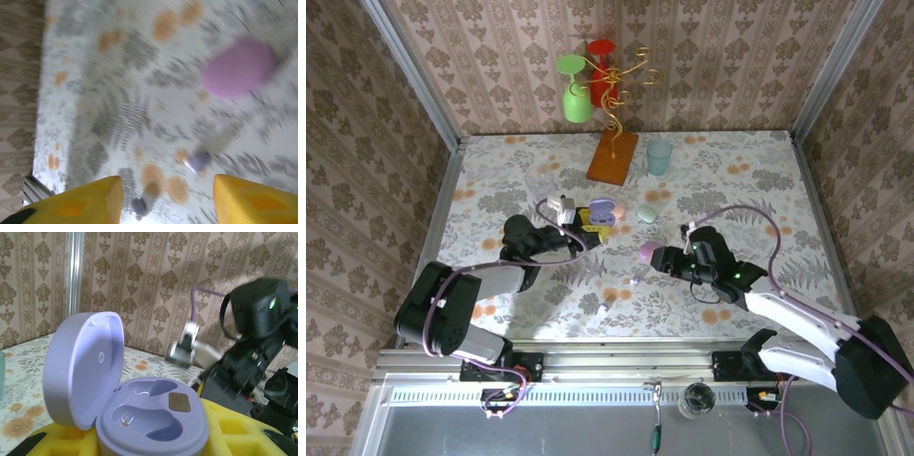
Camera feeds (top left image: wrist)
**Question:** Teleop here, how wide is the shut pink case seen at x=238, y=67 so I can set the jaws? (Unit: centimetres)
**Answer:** 3.9 cm

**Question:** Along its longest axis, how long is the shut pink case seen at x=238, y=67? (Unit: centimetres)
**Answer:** 5.7 cm

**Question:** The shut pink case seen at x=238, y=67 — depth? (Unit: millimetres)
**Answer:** 157 mm

